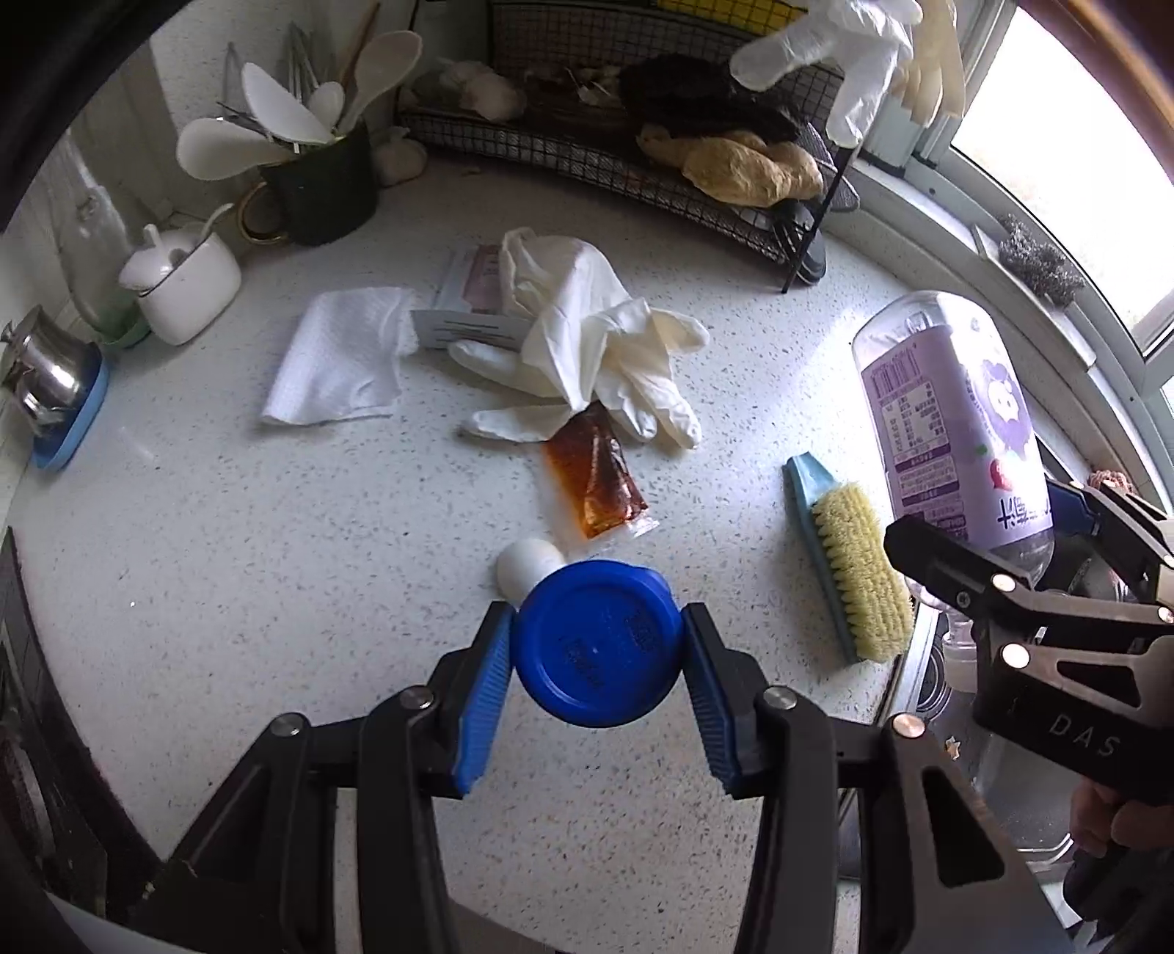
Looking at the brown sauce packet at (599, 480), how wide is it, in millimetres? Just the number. 33
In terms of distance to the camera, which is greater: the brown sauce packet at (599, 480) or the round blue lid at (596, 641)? brown sauce packet
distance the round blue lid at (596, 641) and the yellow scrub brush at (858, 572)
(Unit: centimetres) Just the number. 14.3
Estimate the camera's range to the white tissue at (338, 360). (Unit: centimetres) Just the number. 21.5
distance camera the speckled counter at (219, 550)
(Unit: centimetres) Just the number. 17.7
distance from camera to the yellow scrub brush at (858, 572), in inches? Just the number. 7.0
